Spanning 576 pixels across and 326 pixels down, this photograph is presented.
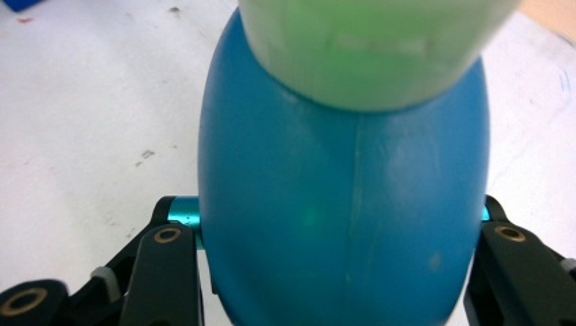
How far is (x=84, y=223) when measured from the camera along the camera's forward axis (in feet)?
0.675

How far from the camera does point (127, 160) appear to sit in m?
0.222

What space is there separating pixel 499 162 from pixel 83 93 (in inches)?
13.22

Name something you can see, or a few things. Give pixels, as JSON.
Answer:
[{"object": "bottle", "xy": [343, 204]}]

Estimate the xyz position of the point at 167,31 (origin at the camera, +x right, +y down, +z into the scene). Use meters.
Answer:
(-0.108, -0.118, 0.264)

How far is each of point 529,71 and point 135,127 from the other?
33.3 cm

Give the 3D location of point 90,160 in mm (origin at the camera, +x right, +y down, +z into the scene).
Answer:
(-149, -1, 222)

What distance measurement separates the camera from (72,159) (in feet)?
0.728

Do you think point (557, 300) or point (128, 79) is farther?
point (128, 79)

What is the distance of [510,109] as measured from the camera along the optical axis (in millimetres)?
240

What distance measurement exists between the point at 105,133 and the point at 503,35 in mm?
353

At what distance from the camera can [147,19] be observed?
0.269 metres

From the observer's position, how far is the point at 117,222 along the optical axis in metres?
0.206

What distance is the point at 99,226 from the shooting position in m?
0.205

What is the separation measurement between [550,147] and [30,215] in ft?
1.284

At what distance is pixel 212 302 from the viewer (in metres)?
0.190

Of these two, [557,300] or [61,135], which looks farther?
[61,135]

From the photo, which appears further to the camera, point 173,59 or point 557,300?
point 173,59
